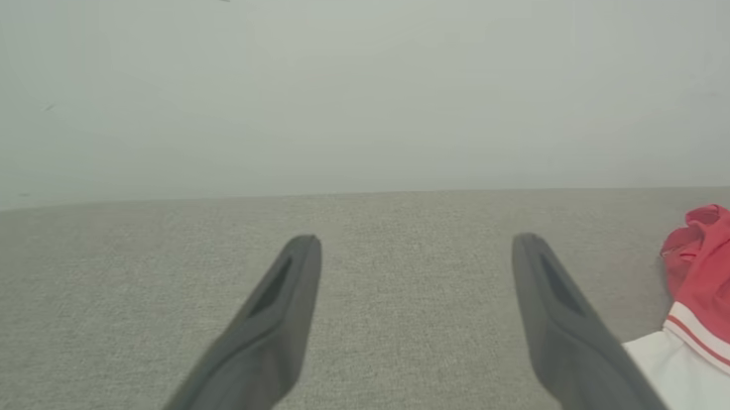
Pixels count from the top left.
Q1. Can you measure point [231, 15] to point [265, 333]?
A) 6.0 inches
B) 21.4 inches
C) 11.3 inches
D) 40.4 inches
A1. B

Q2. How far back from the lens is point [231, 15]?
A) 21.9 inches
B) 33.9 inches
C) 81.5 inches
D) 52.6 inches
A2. A

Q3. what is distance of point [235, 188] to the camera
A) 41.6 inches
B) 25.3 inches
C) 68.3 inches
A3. B

